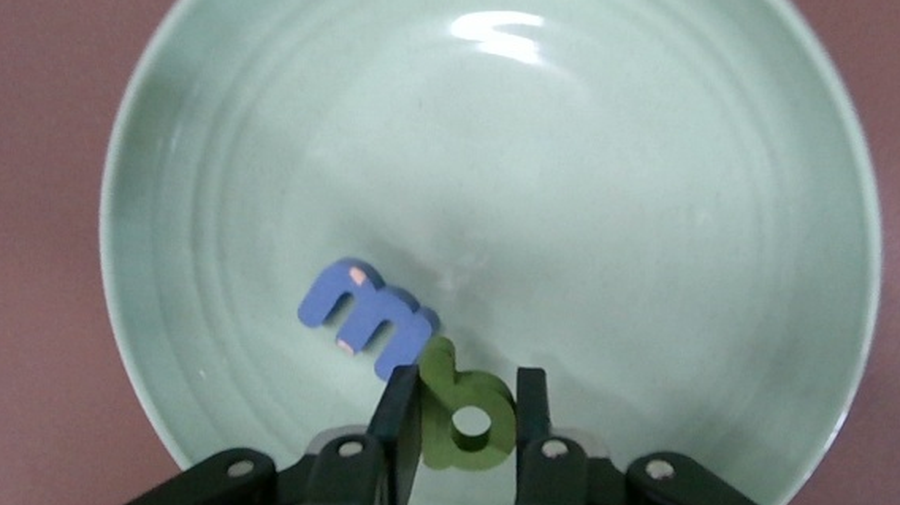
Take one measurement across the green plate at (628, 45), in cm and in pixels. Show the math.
True size ≈ 19.0 cm
Edge pixels: (112, 144), (876, 204)
Size in pixels = √((876 − 112)² + (204 − 144)²) = 766 px
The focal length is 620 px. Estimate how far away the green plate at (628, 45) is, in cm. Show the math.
Depth = focal length × true size ÷ size in pixels = 620 × 19.0 ÷ 766 = 15.4 cm
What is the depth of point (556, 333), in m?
0.18
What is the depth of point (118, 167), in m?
0.16
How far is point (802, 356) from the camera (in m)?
0.16
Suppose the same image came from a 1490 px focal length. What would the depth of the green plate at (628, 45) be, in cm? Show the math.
Depth = focal length × true size ÷ size in pixels = 1490 × 19.0 ÷ 766 = 37.0 cm
